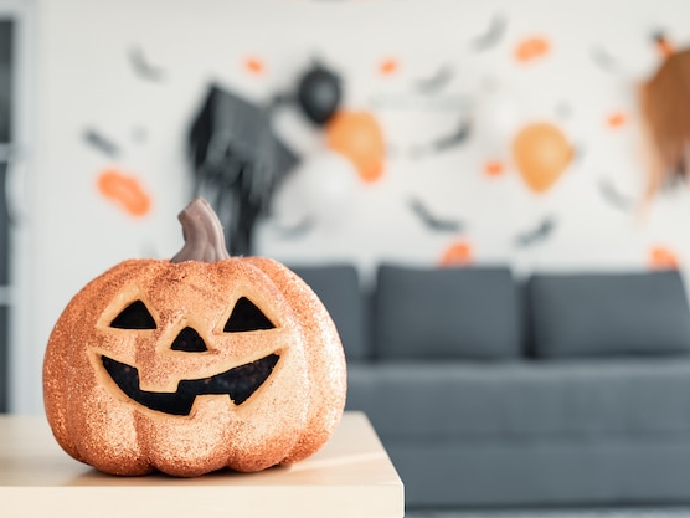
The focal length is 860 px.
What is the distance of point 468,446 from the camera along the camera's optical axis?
265 centimetres

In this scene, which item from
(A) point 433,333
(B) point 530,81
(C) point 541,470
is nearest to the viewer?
(C) point 541,470

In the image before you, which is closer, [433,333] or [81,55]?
[433,333]

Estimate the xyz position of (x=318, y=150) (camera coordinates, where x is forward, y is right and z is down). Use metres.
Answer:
(3.89, -0.12, -0.49)

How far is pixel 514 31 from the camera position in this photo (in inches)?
154

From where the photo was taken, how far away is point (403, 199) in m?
3.86

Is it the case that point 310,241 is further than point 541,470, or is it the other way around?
point 310,241

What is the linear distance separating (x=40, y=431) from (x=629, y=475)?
205cm

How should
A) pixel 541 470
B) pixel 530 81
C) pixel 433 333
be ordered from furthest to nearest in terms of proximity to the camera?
pixel 530 81 → pixel 433 333 → pixel 541 470

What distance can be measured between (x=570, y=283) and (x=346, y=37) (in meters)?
1.50

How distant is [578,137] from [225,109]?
5.17 ft

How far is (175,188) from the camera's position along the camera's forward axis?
3.90 meters

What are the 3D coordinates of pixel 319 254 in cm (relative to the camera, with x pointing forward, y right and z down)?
(385, -11, -2)

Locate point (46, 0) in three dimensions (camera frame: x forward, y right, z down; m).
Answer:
(3.94, -1.37, -1.19)

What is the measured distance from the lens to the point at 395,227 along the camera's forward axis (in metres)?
3.85

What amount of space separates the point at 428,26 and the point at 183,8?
1.13m

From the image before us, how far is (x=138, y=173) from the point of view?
3.90 metres

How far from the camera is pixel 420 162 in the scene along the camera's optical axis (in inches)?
152

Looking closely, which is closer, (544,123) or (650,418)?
(650,418)

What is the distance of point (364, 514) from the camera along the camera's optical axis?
71 centimetres

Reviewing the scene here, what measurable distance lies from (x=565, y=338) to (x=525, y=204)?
0.76 metres

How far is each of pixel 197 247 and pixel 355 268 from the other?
2.62 metres

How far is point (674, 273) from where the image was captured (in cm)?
344
